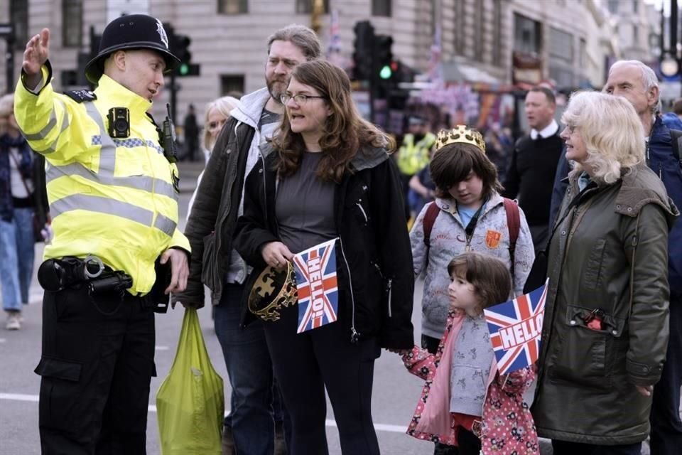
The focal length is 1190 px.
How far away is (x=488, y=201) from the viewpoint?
5652 mm

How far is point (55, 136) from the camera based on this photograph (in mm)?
4285

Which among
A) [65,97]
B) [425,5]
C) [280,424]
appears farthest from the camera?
[425,5]

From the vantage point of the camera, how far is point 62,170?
4.51 metres

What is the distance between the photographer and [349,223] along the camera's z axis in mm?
4770

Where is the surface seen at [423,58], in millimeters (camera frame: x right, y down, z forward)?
(3289, -6706, 47469)

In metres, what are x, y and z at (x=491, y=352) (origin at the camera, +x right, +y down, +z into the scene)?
(0.64, 0.53, 5.09)

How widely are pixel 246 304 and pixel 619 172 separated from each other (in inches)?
63.3

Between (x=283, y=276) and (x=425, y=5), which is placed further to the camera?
(x=425, y=5)

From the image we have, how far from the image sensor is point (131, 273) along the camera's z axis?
4.57 m

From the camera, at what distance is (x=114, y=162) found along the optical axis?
452cm

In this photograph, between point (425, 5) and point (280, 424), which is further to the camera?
point (425, 5)

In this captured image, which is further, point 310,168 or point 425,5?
point 425,5

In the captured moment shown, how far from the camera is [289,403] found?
491 centimetres

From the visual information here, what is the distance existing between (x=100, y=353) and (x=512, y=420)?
1696mm

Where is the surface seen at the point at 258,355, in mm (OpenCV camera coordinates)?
(-373, 577, 5379)

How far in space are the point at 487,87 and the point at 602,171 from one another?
119ft

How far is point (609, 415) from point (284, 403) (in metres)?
1.34

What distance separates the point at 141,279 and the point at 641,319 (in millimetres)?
1913

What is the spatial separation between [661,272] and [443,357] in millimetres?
1089

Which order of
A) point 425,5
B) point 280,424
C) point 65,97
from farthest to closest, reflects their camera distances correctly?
point 425,5 → point 280,424 → point 65,97

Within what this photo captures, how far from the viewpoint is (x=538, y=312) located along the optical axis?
473cm

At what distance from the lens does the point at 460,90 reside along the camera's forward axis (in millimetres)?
37531
